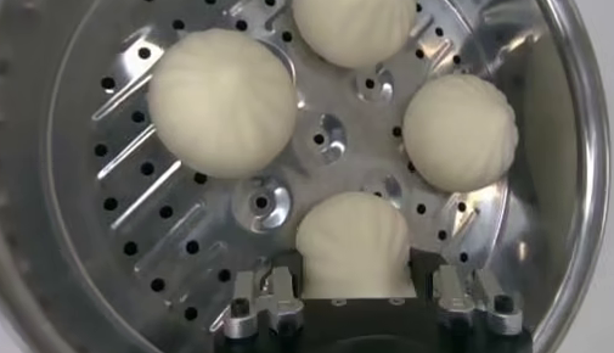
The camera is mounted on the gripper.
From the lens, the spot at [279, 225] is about 23.3 centimetres away.
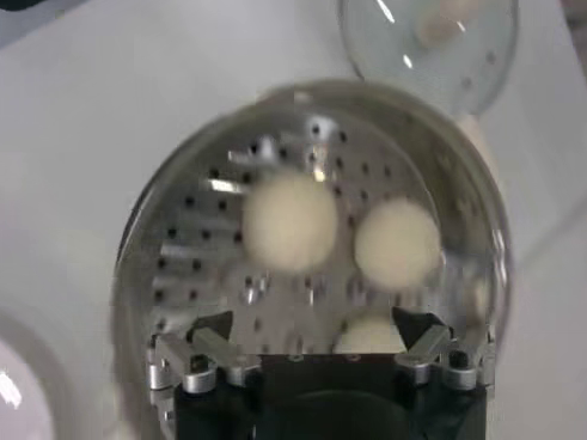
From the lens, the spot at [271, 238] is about 27.4 centimetres away.
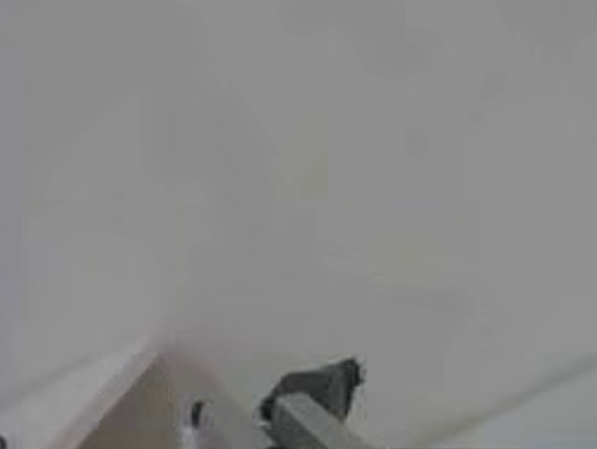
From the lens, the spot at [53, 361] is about 77.6 centimetres away.
